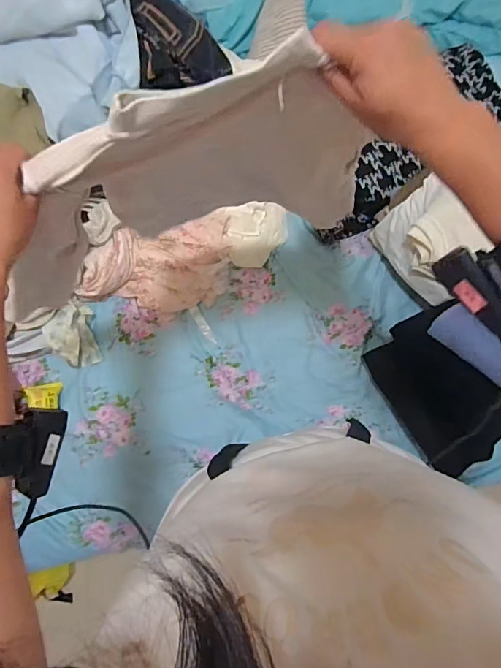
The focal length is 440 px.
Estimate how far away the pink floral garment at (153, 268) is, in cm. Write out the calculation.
Opposite edges: (78, 287), (229, 258)
Actual size ≈ 33.1 cm
Size in the image = √((229 − 78)² + (287 − 258)²) = 154 px
Depth = focal length × actual size ÷ size in the image = 440 × 33.1 ÷ 154 = 94.6 cm
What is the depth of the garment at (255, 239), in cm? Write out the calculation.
Opposite edges: (255, 201), (255, 268)
Actual size ≈ 15.0 cm
Size in the image = 268 − 201 = 67 px
Depth = focal length × actual size ÷ size in the image = 440 × 15.0 ÷ 67 = 98.5 cm
